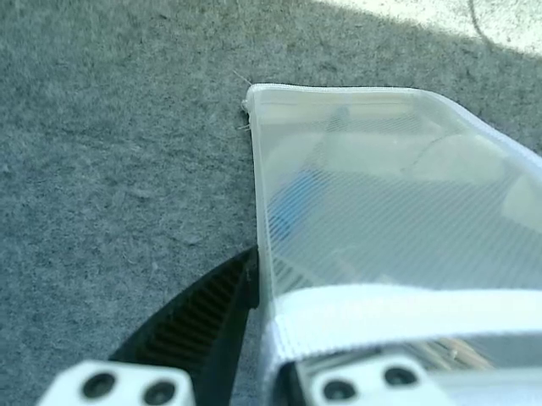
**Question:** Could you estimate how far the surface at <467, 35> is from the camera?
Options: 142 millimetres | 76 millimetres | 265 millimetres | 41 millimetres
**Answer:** 265 millimetres

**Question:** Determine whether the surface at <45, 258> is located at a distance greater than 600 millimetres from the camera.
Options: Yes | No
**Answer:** No

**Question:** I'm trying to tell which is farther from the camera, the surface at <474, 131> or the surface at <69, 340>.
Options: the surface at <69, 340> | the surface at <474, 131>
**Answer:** the surface at <69, 340>

